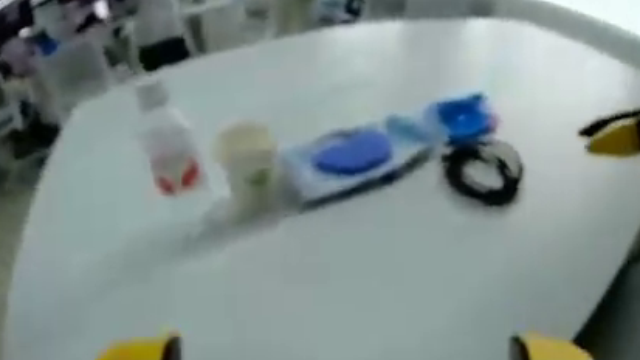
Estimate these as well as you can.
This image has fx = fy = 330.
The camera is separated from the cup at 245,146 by 33 cm.
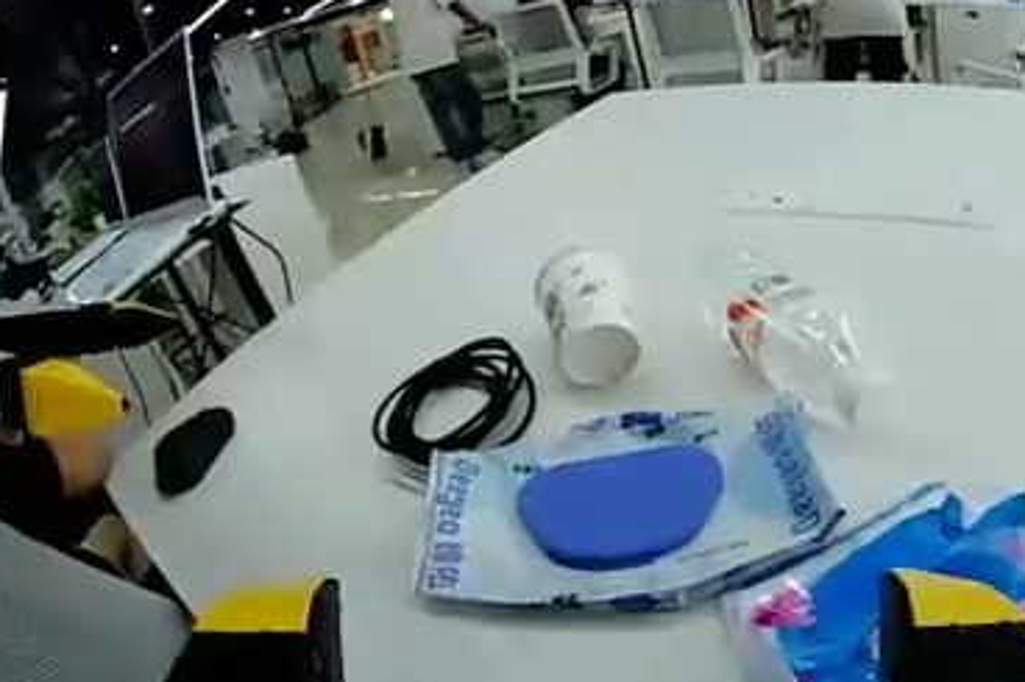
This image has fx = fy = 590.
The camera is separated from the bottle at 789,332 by 33 cm.
